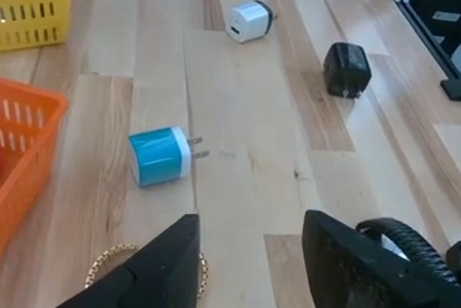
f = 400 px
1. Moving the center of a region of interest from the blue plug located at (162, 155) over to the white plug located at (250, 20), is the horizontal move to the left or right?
right
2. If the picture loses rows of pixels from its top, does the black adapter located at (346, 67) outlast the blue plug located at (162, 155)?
no
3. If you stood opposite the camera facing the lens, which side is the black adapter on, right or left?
left
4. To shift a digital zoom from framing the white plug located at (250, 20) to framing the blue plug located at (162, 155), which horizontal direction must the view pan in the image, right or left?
left
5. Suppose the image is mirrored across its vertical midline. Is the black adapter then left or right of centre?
left
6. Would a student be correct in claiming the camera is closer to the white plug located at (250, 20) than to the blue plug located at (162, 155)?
no
